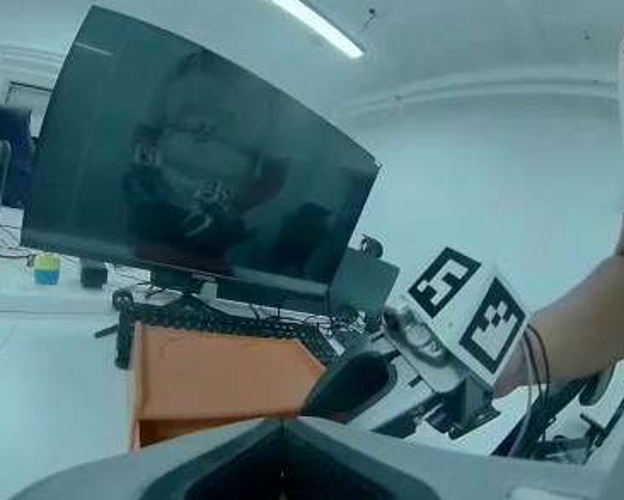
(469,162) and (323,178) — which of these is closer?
(323,178)

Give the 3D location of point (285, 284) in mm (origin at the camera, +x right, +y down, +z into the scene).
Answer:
(-58, 74, 560)

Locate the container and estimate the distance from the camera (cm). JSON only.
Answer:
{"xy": [210, 384], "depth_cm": 22.9}

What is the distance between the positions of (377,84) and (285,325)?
3.836 m

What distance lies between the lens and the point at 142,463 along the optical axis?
51mm

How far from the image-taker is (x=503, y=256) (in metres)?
1.976

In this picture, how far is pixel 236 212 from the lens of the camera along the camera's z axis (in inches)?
17.74

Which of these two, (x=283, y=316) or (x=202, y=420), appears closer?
(x=202, y=420)

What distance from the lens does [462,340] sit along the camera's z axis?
14.6cm

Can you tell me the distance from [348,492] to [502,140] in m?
3.019

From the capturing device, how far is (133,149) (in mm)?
327

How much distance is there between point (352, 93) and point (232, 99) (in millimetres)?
3913

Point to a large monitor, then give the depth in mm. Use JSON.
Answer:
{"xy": [193, 168], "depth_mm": 388}

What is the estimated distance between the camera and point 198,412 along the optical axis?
0.614 feet

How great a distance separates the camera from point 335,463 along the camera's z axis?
6.4cm

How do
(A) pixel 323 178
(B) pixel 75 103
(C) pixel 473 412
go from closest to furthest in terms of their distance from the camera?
(C) pixel 473 412 → (B) pixel 75 103 → (A) pixel 323 178

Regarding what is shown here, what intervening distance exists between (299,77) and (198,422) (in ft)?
13.705

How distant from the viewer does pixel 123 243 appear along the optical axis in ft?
1.154

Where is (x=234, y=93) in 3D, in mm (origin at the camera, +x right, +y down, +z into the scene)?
(-119, -261, 389)
